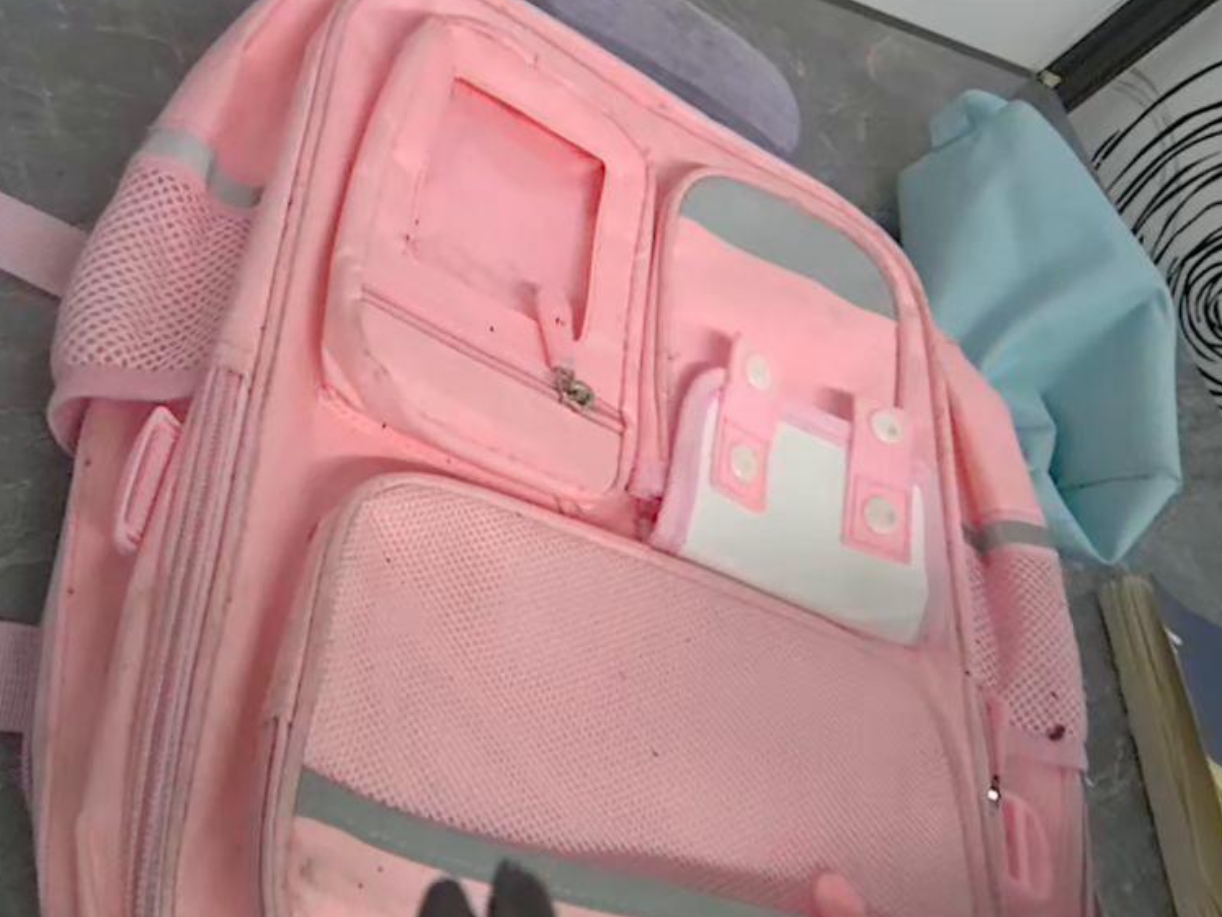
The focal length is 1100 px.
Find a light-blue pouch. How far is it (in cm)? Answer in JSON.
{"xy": [1015, 236], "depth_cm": 54.7}
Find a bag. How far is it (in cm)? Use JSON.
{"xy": [557, 550], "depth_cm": 32.5}
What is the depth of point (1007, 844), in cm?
35.9
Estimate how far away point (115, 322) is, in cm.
29.6
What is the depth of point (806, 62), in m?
0.662
